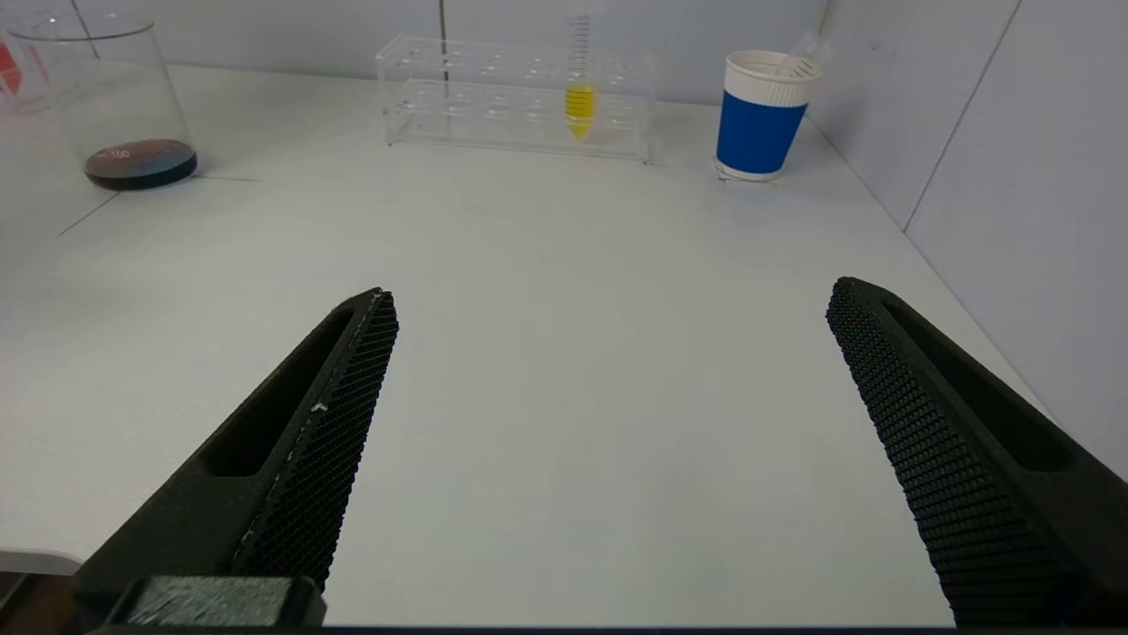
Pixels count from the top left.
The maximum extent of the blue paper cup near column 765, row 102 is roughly eleven centimetres.
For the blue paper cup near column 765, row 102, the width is six centimetres.
